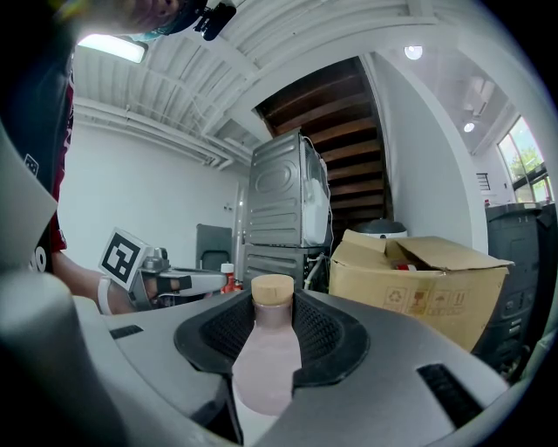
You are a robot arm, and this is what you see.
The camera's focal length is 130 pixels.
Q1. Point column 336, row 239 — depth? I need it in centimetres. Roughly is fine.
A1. Roughly 219 cm.

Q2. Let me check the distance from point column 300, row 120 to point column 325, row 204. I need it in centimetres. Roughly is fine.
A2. Roughly 115 cm.

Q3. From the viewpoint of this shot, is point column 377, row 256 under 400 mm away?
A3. No.

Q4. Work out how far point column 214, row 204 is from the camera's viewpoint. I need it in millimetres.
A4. Roughly 2194 mm.

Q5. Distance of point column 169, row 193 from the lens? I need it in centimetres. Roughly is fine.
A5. Roughly 162 cm.

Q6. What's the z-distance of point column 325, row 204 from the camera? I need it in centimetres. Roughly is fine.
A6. Roughly 93 cm.

